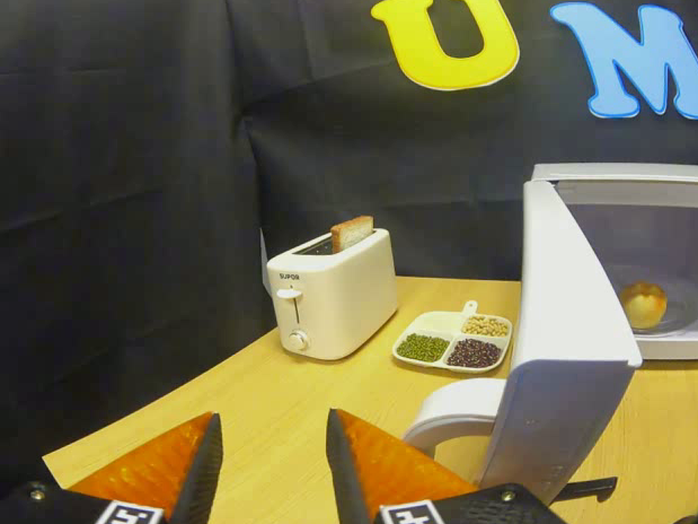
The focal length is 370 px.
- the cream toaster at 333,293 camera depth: 45cm
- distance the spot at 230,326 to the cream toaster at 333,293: 53cm
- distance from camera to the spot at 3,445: 41cm
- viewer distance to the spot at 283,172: 91cm
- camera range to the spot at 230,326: 88cm
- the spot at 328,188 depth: 87cm
